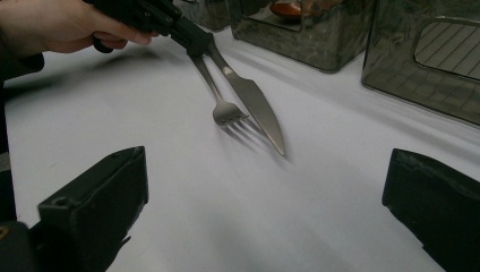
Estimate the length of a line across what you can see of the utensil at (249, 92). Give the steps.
True size ≈ 1.9 cm
Endpoints: (241, 99), (258, 87)
Size in the image = √((258 − 241)² + (99 − 87)²) = 21 px
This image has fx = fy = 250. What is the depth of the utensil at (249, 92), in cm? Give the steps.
Distance from the camera = focal length × true size ÷ size in the image = 250 × 1.9 ÷ 21 = 22.6 cm
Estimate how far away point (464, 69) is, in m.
0.192
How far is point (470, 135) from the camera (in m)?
0.150
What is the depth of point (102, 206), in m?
0.064
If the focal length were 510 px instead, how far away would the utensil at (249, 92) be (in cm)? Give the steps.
Distance from the camera = focal length × true size ÷ size in the image = 510 × 1.9 ÷ 21 = 46.1 cm
